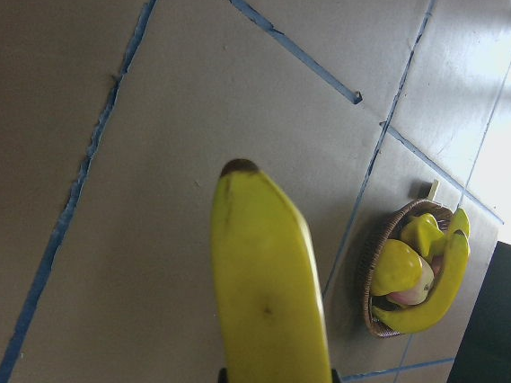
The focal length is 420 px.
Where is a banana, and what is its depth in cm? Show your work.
Location: (270, 310)
Edges: (214, 281), (315, 266)
Size in pixels = sqrt((315 - 214)^2 + (281 - 266)^2) = 102 px
Physical size: about 3.0 cm
Depth = focal length * physical size / size in pixels = 420 * 3.0 / 102 = 12.4 cm
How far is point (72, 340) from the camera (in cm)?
33.7
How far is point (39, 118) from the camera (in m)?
0.28
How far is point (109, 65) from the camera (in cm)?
30.6
